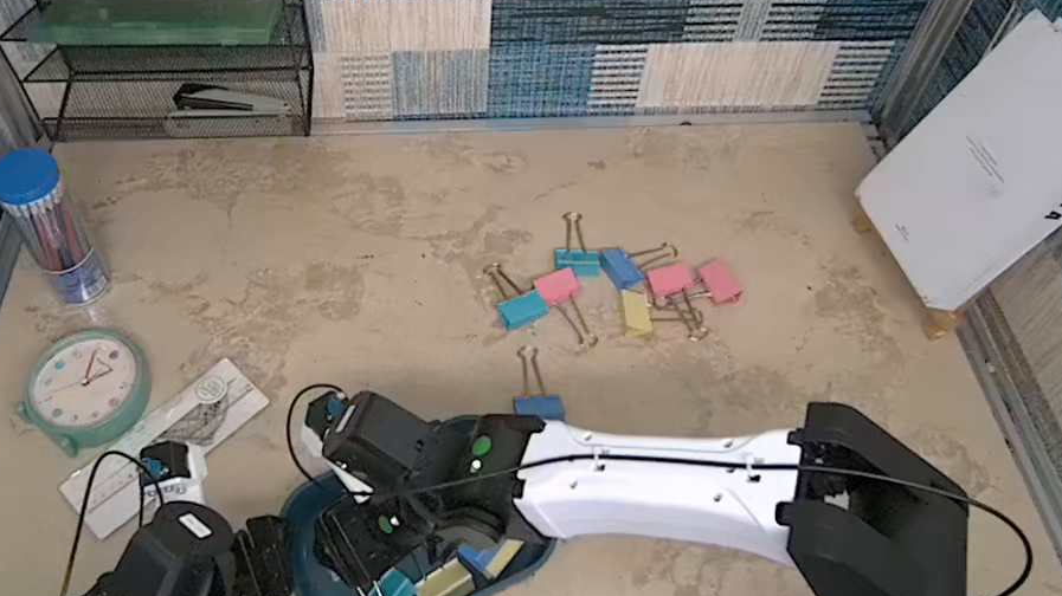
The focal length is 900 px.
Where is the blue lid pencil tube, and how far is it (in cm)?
(27, 185), 91.4 cm
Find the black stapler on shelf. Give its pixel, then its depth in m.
(191, 96), 1.123 m
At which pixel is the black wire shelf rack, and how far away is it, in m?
(143, 2), 1.085 m
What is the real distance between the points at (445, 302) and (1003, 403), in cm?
63.6
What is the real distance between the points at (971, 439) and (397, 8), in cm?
80.6
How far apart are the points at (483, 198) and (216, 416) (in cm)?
43.0
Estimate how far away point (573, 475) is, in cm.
56.6
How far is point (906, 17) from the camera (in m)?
1.15
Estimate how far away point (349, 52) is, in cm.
118.2
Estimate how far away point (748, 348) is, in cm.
100.9
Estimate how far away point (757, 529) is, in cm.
47.9
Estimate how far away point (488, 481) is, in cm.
60.0
